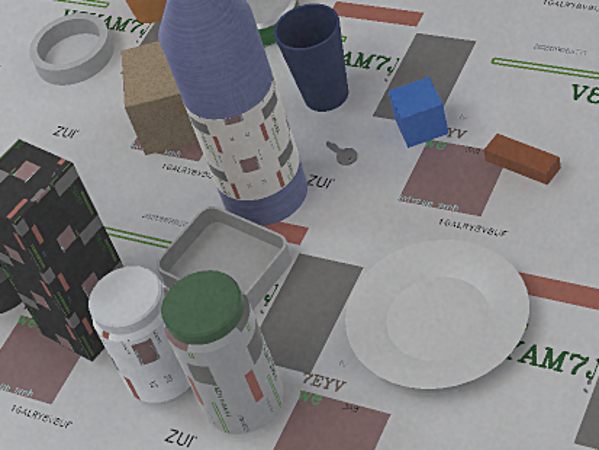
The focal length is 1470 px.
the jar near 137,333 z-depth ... 1.3 metres
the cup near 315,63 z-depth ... 1.5 metres
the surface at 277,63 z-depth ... 1.6 metres
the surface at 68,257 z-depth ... 1.3 metres
